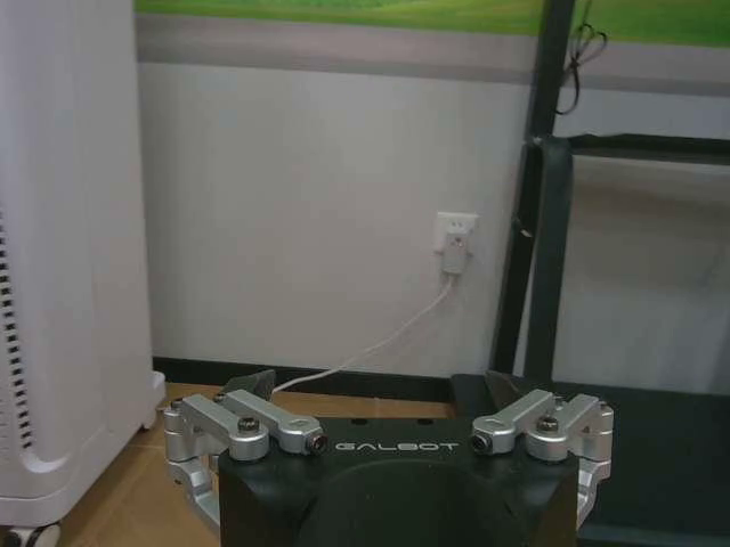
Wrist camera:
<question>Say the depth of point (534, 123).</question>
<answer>approximately 0.75 m</answer>
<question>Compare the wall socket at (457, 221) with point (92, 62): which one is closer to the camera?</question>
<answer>point (92, 62)</answer>
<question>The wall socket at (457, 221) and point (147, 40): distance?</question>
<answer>approximately 0.70 m</answer>
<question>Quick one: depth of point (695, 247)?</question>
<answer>approximately 0.92 m</answer>
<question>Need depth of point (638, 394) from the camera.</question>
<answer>approximately 0.94 m</answer>
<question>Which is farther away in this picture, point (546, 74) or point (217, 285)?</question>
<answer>point (217, 285)</answer>
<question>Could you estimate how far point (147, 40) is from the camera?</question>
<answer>approximately 0.84 m</answer>
